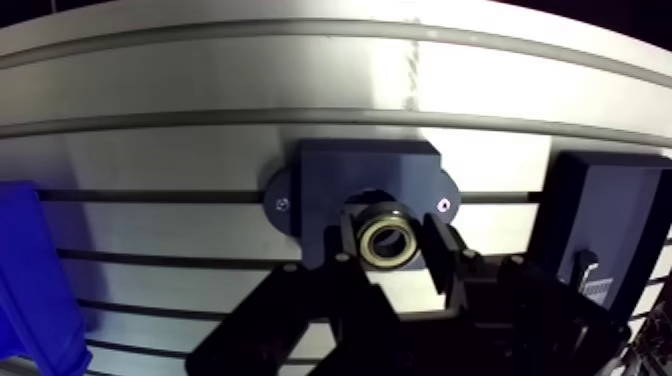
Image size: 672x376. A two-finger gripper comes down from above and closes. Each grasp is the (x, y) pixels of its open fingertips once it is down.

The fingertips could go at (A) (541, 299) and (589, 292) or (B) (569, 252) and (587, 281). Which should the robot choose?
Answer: B

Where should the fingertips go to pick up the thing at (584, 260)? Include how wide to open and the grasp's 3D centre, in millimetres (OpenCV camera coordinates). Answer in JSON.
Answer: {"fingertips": [[567, 291], [595, 236]], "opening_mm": 53, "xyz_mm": [208, 59, 252]}

